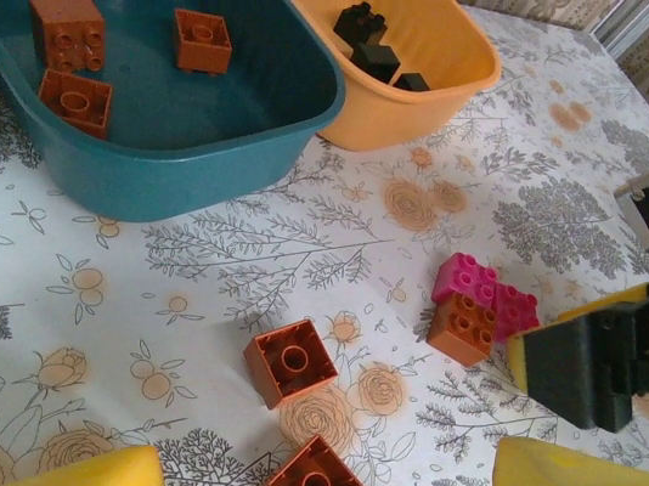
A string stretched from the orange lego at column 462, row 331 to the teal tray at column 232, row 120 would measure 0.192 m.
From the lens, the orange tray at column 438, row 43 is about 0.385 m away.
The orange lego at column 462, row 331 has a width of 0.037 m.
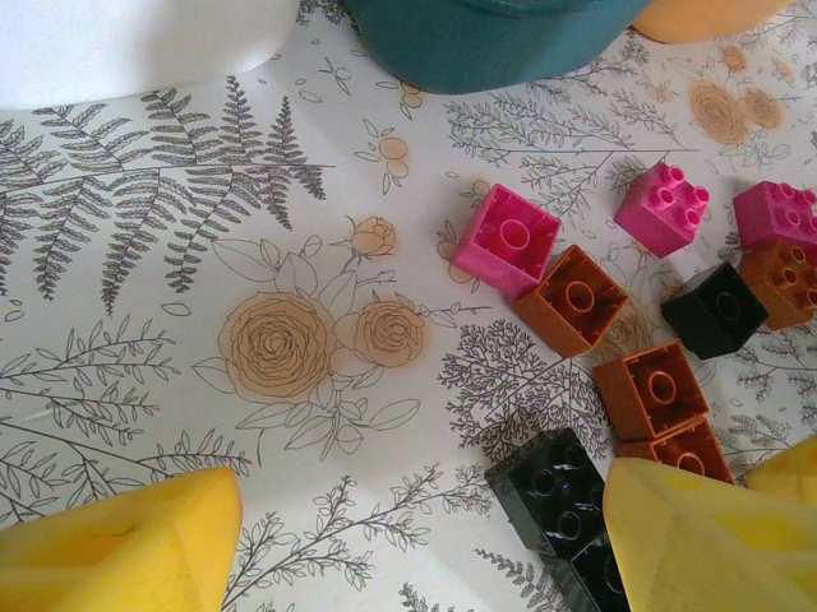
A string stretched from the magenta pink lego at column 661, row 211 to the orange-brown lego at column 575, row 305 would measure 0.071 m.
From the lens, the orange-brown lego at column 575, row 305 is about 0.202 m away.
The magenta pink lego at column 661, row 211 has a width of 0.038 m.
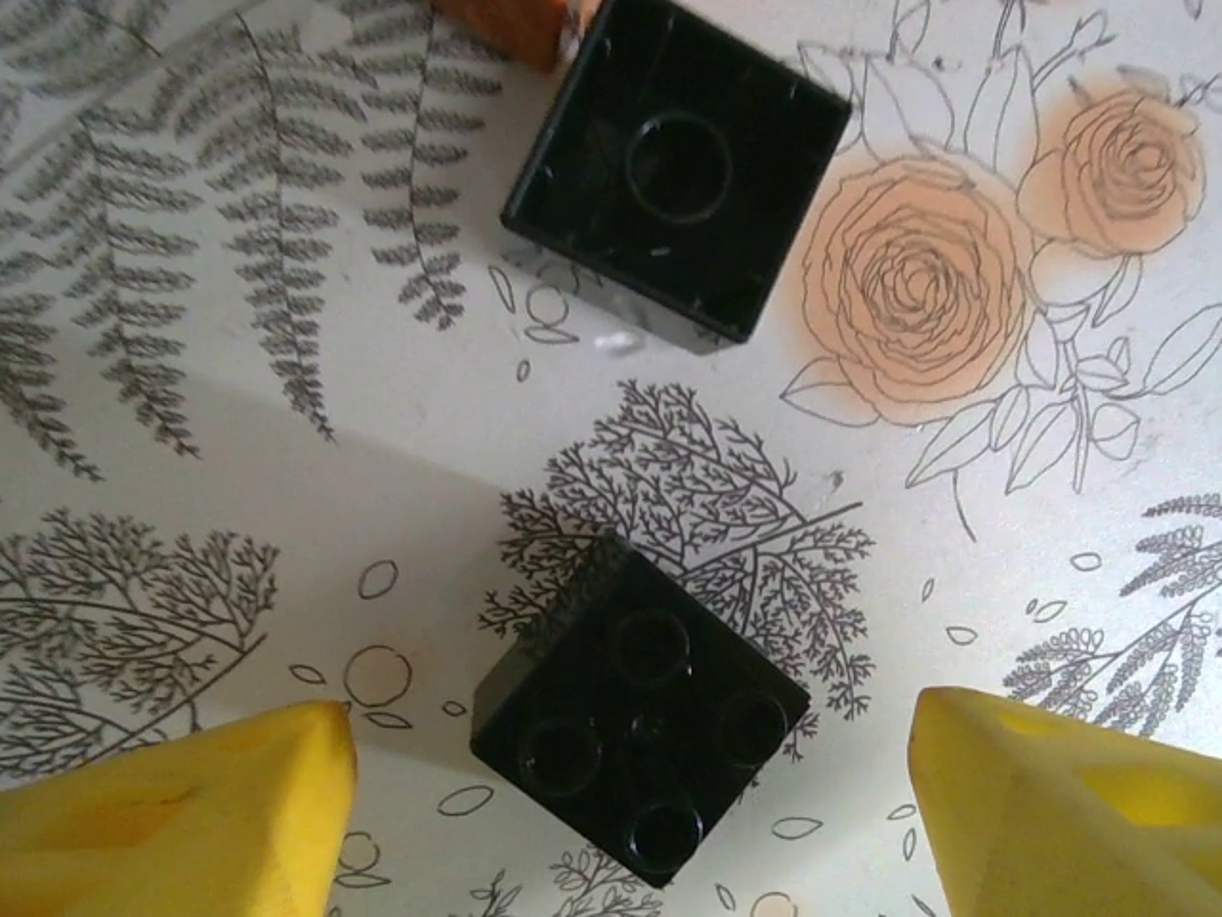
From the lens, the black lego at column 631, row 711 is about 0.090 m away.
The black lego at column 631, row 711 has a width of 0.034 m.
